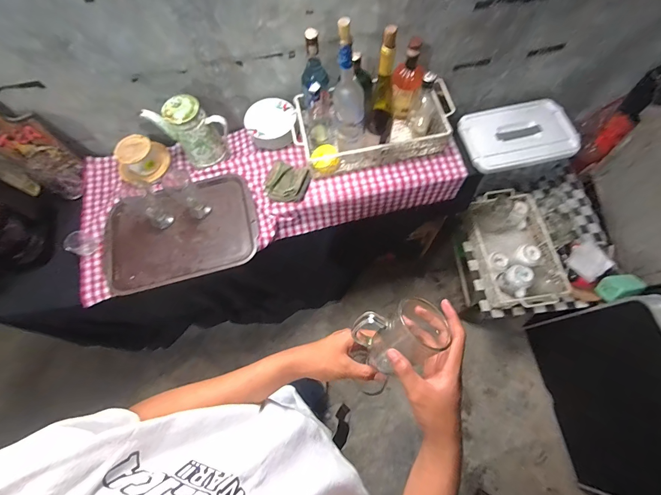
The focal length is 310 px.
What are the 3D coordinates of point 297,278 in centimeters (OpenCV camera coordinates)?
(-17.2, 16.5, 160.3)

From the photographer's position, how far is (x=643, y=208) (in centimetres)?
105.0

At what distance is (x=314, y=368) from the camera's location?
1.352 feet

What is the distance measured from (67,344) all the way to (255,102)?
4.283 feet

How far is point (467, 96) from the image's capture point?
111.6 centimetres

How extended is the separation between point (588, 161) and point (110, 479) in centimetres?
180.5

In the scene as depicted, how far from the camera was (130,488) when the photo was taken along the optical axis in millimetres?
200

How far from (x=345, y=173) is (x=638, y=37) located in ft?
3.626

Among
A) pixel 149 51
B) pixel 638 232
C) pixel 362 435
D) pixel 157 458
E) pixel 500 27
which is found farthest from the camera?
pixel 362 435

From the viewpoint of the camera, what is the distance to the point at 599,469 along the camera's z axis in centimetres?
117.9

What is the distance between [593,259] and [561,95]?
644 mm

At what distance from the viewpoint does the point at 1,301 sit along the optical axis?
860 millimetres

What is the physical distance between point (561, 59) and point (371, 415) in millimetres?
1536

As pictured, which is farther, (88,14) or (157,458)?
(88,14)

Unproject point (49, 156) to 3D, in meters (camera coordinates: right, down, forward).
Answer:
(-0.829, -0.270, 0.906)

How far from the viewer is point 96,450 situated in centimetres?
19.7

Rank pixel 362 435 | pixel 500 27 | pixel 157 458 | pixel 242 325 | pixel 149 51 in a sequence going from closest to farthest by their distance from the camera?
pixel 157 458, pixel 149 51, pixel 500 27, pixel 362 435, pixel 242 325

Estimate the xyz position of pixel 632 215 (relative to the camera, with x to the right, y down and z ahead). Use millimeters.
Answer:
(1077, -115, 1092)

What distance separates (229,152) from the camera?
0.995 m

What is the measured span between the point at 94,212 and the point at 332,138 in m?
0.757

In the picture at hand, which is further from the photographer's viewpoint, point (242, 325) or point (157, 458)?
point (242, 325)

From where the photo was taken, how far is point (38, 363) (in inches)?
51.46

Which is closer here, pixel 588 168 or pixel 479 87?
pixel 479 87
